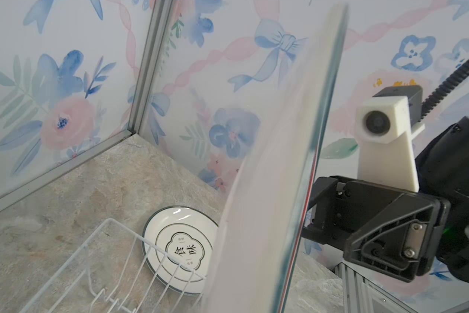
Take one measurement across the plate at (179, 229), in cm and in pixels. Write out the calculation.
Actual size ≈ 17.2 cm
Edge pixels: (168, 284), (185, 206)
Size in pixels = sqrt((185 - 168)^2 + (284 - 206)^2) = 80 px
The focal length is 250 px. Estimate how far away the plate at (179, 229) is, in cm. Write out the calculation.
Depth = focal length * actual size / size in pixels = 250 * 17.2 / 80 = 53.8 cm
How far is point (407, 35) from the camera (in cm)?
44.6
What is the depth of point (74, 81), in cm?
48.6
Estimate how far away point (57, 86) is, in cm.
45.5
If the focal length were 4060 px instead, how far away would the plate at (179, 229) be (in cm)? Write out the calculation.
Depth = focal length * actual size / size in pixels = 4060 * 17.2 / 80 = 872.9 cm
